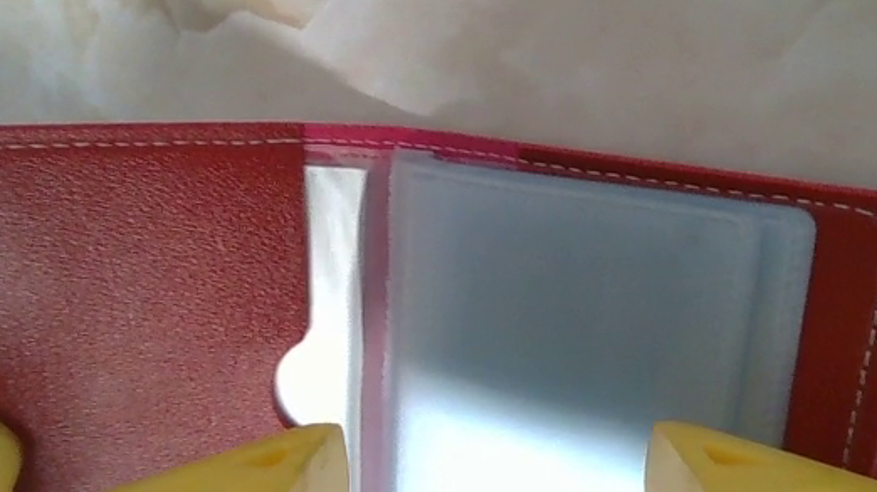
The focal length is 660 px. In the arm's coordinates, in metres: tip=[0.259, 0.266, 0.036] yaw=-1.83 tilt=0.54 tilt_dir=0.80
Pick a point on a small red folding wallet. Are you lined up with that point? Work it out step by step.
Small red folding wallet: at (565, 298)
Where the gripper would land: (538, 408)
Error right in the picture ≈ 0.004 m
Error up in the picture ≈ 0.020 m
Picture right, in the arm's axes = (cos(yaw), sin(yaw)) = (cos(-1.83), sin(-1.83)) = (-0.256, -0.967)
Picture up, in the arm's axes = (-sin(yaw), cos(yaw)) = (0.967, -0.256)
Move = error right · picture right + error up · picture up = 0.004 · (-0.256, -0.967) + 0.020 · (0.967, -0.256) = (0.018, -0.009) m
Target = tip + move = (0.259, 0.266) + (0.018, -0.009) = (0.277, 0.257) m
Distance to move = √(0.018² + (-0.009)²) = 0.02012 m
Lined up (within 0.02 m)? 0.02012 ≥ 0.02, so no
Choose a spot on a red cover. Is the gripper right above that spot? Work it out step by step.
Red cover: at (131, 294)
Where the gripper would land: (538, 408)
Error right in the picture ≈ -0.069 m
Error up in the picture ≈ 0.015 m
Picture right, in the arm's axes = (cos(yaw), sin(yaw)) = (cos(-1.83), sin(-1.83)) = (-0.256, -0.967)
Picture up, in the arm's axes = (-sin(yaw), cos(yaw)) = (0.967, -0.256)
Move = error right · picture right + error up · picture up = -0.069 · (-0.256, -0.967) + 0.015 · (0.967, -0.256) = (0.032, 0.063) m
Target = tip + move = (0.259, 0.266) + (0.032, 0.063) = (0.291, 0.329) m
Distance to move = √(0.032² + 0.063²) = 0.071 m
Lined up (within 0.02 m)? 0.071 ≥ 0.02, so no
